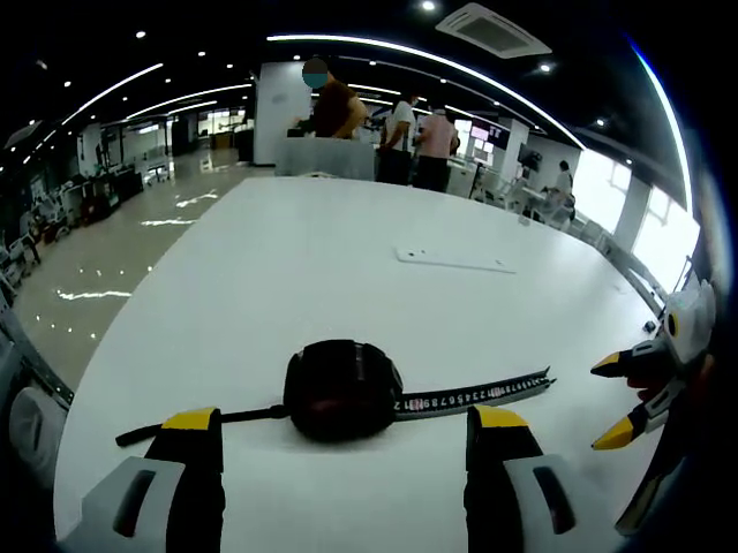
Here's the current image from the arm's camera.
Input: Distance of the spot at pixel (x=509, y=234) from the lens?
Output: around 0.686 m
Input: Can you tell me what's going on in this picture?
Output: A wide-angle camera looks across a big white table in an open indoor workspace with a dark ceiling and bright strip lights. A few objects lie on the table, with yellow-tipped gripper fingers reaching in from the near edge and another yellow-tipped gripper at the right. Several people are standing or sitting in the background.
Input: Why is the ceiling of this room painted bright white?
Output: The ceiling is actually dark, with bright lights set against it.
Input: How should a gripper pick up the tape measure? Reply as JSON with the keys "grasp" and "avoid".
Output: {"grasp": "close the fingers around the sides of the rounded black body", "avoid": "pinching or bending the extended tape, or snagging the strap"}
